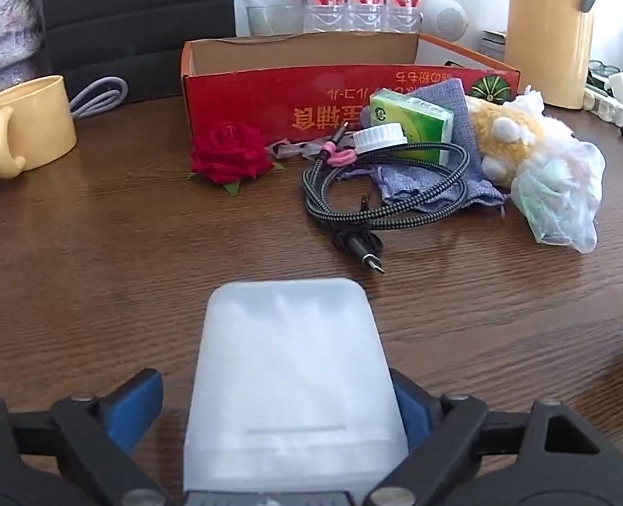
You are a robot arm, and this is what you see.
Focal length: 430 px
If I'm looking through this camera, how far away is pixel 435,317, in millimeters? 203 mm.
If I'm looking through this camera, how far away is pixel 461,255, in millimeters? 245 mm.
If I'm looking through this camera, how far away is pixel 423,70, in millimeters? 354 mm.
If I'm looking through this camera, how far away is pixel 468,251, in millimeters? 247 mm.
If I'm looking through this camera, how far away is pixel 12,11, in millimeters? 400 mm.
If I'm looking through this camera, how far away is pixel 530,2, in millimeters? 481 mm.
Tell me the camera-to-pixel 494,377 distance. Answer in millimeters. 173 mm.
